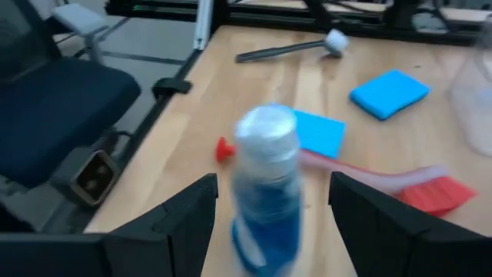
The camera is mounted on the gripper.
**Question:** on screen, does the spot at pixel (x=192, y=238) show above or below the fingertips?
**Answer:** Below.

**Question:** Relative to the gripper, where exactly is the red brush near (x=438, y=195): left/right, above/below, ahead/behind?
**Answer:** 17.0cm right; 7.5cm down; 10.3cm forward.

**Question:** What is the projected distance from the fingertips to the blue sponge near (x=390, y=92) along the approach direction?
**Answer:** 26.1cm.

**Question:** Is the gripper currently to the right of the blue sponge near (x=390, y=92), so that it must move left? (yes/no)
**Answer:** No.

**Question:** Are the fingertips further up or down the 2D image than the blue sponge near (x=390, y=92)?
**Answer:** Down.

